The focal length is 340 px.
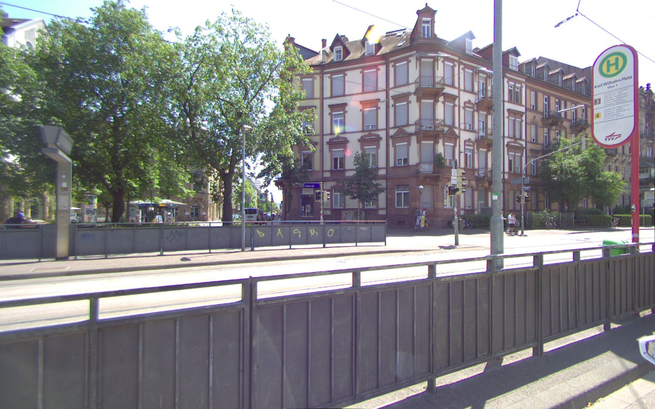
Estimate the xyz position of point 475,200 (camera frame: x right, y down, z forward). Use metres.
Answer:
(14.28, -0.60, 33.10)

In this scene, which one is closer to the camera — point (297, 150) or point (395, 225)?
point (395, 225)

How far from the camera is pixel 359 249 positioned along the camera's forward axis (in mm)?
11668

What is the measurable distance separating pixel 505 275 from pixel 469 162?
1091 inches

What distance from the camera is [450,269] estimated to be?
852 centimetres

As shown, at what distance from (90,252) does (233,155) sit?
32.2ft

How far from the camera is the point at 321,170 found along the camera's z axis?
34339 mm

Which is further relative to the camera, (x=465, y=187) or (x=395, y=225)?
(x=465, y=187)

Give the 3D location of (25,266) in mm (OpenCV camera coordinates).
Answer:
(-7111, 1331, 7836)

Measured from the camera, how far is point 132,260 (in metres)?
8.70

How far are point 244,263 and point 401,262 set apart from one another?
4.39 meters

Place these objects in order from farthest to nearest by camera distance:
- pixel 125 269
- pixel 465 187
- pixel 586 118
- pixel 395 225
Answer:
pixel 465 187
pixel 395 225
pixel 125 269
pixel 586 118

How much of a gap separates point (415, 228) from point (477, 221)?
6.97m

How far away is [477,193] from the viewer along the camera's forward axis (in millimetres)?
33736

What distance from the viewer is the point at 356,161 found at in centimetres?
2848

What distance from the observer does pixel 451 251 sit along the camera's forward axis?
40.3ft

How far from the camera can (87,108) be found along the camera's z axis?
52.2ft

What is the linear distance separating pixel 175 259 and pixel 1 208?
33.0 m

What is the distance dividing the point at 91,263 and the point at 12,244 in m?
2.44

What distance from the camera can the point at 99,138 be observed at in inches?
693

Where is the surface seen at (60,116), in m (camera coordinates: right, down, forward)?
(-13.33, -4.30, 16.61)

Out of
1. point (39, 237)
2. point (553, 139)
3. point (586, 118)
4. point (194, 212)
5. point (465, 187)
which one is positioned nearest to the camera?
point (586, 118)

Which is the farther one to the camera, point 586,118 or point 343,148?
point 343,148
